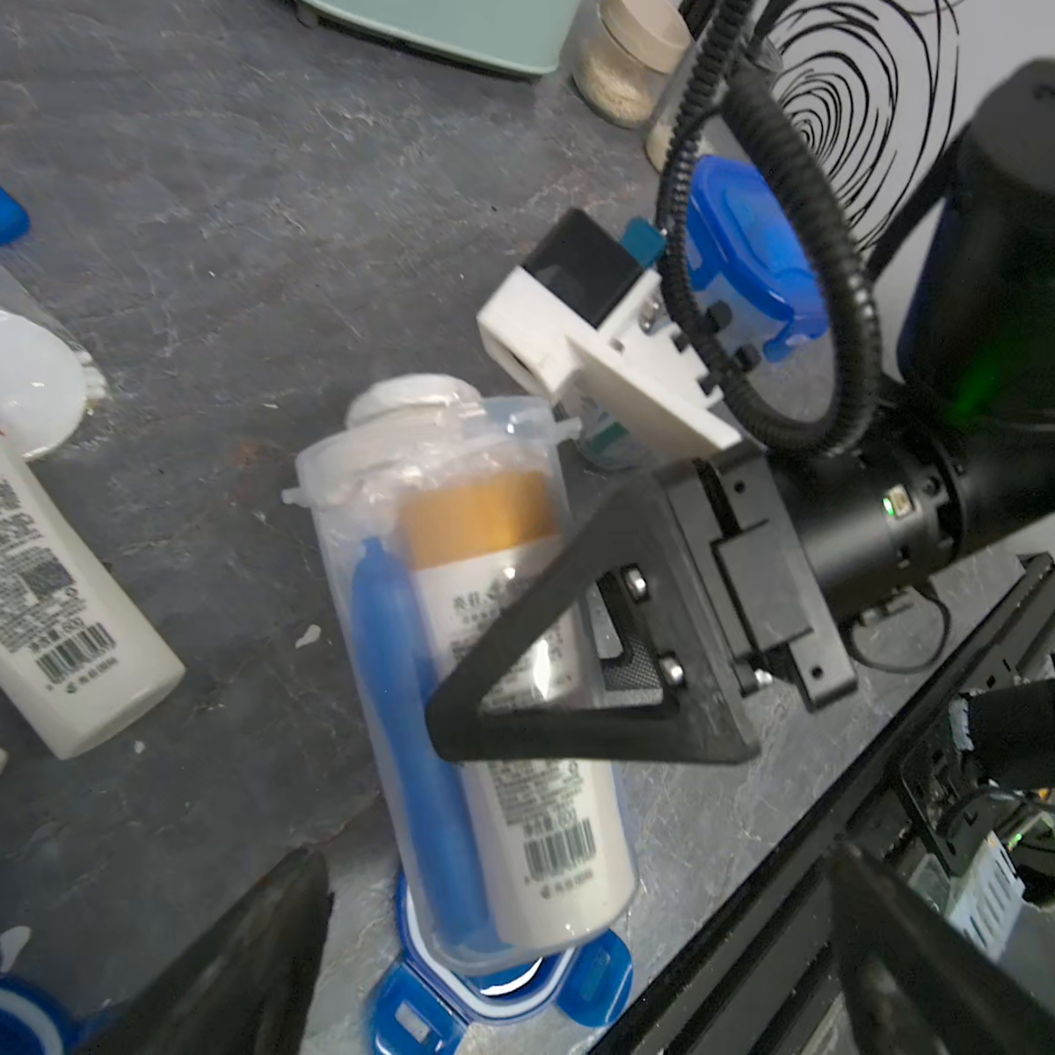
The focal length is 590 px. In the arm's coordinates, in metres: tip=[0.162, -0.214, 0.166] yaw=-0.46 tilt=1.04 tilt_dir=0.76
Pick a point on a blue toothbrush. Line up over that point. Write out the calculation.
Blue toothbrush: pixel (411, 695)
Going straight down, the gripper lands at: (421, 863)
Offset right in the picture ≈ -0.012 m
Offset up in the picture ≈ 0.038 m
Picture right, in the arm's axes = (cos(yaw), sin(yaw)) = (cos(-0.46), sin(-0.46)) = (0.896, -0.444)
Picture up, in the arm's axes = (-sin(yaw), cos(yaw)) = (0.444, 0.896)
Move = offset right × picture right + offset up × picture up = -0.012 × (0.896, -0.444) + 0.038 × (0.444, 0.896) = (0.006, 0.039) m
New position = tip + move = (0.162, -0.214) + (0.006, 0.039) = (0.168, -0.175) m
Length of the move = √(0.006² + 0.039²) = 0.039 m
Lined up before the move (within 0.02 m)? 0.039 ≥ 0.02, so no
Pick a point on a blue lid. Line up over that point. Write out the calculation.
Blue lid: pixel (429, 1004)
Going straight down, the gripper lands at: (421, 863)
Offset right in the picture ≈ 0.031 m
Offset up in the picture ≈ -0.043 m
Picture right, in the arm's axes = (cos(yaw), sin(yaw)) = (cos(-0.46), sin(-0.46)) = (0.896, -0.444)
Picture up, in the arm's axes = (-sin(yaw), cos(yaw)) = (0.444, 0.896)
Move = offset right × picture right + offset up × picture up = 0.031 × (0.896, -0.444) + (-0.043) × (0.444, 0.896) = (0.009, -0.052) m
New position = tip + move = (0.162, -0.214) + (0.009, -0.052) = (0.171, -0.266) m
Length of the move = √(0.009² + (-0.052)²) = 0.053 m
Lined up before the move (within 0.02 m)? 0.053 ≥ 0.02, so no
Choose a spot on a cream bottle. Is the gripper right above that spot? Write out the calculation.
Cream bottle: pixel (557, 840)
Going straight down, the gripper lands at: (421, 863)
Offset right in the picture ≈ 0.029 m
Offset up in the picture ≈ 0.005 m
Picture right, in the arm's axes = (cos(yaw), sin(yaw)) = (cos(-0.46), sin(-0.46)) = (0.896, -0.444)
Picture up, in the arm's axes = (-sin(yaw), cos(yaw)) = (0.444, 0.896)
Move = offset right × picture right + offset up × picture up = 0.029 × (0.896, -0.444) + 0.005 × (0.444, 0.896) = (0.028, -0.008) m
New position = tip + move = (0.162, -0.214) + (0.028, -0.008) = (0.190, -0.222) m
Length of the move = √(0.028² + (-0.008)²) = 0.029 m
Lined up (within 0.02 m)? 0.029 ≥ 0.02, so no
